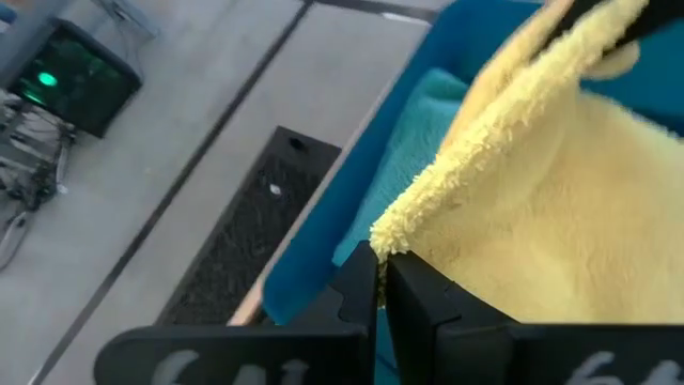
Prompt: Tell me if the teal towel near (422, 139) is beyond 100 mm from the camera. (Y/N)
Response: Y

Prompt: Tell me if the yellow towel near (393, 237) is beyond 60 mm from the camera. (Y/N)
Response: Y

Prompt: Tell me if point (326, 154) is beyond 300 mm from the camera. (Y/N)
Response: Y

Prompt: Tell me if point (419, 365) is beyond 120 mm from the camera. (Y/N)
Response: N

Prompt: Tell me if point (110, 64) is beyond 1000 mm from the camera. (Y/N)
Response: Y

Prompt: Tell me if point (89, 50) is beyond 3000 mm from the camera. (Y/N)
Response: N

